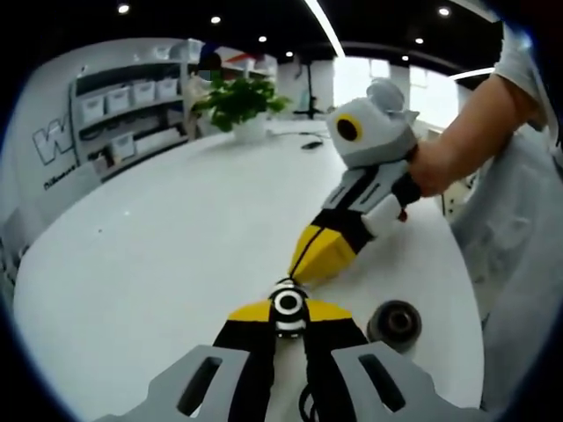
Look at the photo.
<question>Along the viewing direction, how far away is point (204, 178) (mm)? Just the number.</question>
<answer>407</answer>
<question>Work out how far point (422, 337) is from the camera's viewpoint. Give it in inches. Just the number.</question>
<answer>3.8</answer>
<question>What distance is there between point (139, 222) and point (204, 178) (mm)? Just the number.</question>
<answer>192</answer>
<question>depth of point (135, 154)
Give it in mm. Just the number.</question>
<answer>1607</answer>
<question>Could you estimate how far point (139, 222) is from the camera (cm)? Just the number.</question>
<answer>25.8</answer>
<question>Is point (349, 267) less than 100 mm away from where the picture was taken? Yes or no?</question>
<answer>no</answer>
